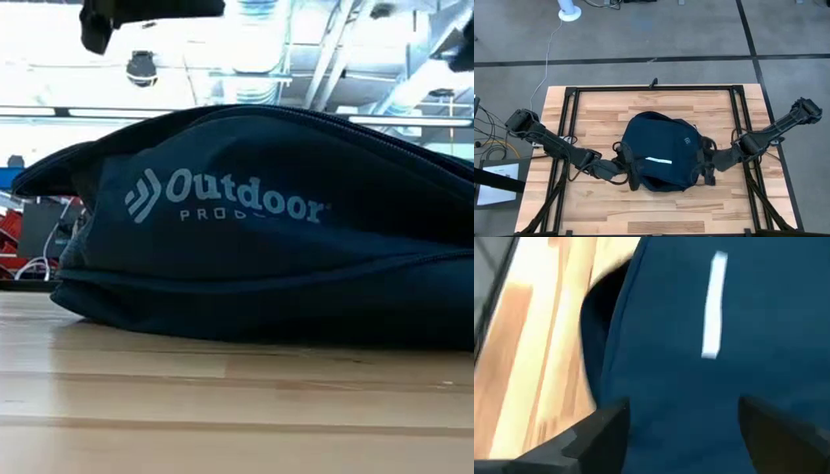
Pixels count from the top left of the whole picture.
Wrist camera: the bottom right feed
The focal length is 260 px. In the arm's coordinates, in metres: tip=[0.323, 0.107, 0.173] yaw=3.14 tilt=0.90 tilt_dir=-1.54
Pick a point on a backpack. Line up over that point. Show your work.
Backpack: pixel (790, 339)
Spot straight below the gripper: (683, 453)
Gap right in the picture ~ 0.091 m
Gap up in the picture ~ 0.083 m
Picture right, in the arm's axes = (cos(yaw), sin(yaw)) = (cos(3.14), sin(3.14)) = (-1.000, 0.002)
Picture up, in the arm's axes = (-sin(yaw), cos(yaw)) = (-0.002, -1.000)
Move = gap right * picture right + gap up * picture up = 0.091 * (-1.000, 0.002) + 0.083 * (-0.002, -1.000) = (-0.091, -0.083) m
Goal = tip + move = (0.323, 0.107) + (-0.091, -0.083) = (0.232, 0.024) m
Distance to move = sqrt((-0.091)**2 + (-0.083)**2) = 0.123 m
Lined up to begin with (within 0.02 m)? 0.123 >= 0.02, so no
